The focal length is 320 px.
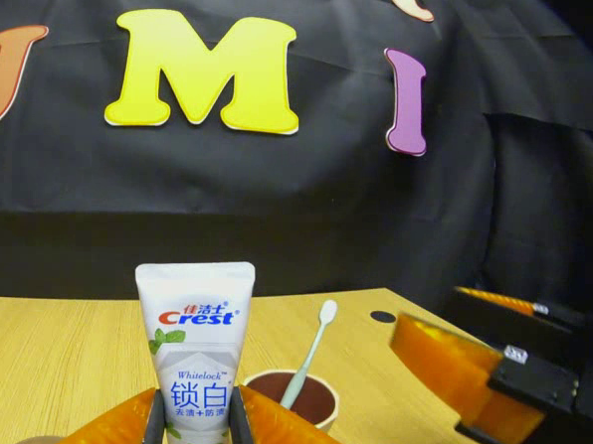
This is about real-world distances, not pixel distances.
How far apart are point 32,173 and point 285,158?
0.429 m

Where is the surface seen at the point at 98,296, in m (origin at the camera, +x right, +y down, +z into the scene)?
(-0.330, 0.140, 0.445)

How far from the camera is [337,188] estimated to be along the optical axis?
0.621 metres

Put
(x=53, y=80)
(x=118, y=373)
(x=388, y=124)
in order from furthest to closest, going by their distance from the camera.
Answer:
(x=388, y=124)
(x=53, y=80)
(x=118, y=373)

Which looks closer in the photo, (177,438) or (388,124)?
(177,438)

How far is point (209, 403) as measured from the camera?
0.104 metres

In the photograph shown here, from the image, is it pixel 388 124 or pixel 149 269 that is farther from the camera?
pixel 388 124

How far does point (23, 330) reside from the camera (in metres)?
0.292

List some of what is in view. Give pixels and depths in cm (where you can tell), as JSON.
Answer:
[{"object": "cup", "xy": [314, 400], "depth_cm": 20.0}, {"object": "toothbrush", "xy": [308, 353]}, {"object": "toothpaste tube", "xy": [195, 365], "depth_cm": 10.0}]

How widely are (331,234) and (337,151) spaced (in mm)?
188

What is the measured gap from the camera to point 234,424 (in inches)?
3.90

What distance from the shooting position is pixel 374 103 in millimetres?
632

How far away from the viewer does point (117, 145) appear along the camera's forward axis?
431 millimetres

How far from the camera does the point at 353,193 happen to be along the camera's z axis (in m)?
0.640

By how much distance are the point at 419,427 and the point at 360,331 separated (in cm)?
24.1

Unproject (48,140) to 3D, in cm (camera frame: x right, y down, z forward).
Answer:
(-36.8, -16.5, 37.3)

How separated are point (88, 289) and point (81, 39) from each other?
0.519m

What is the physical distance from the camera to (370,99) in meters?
0.628
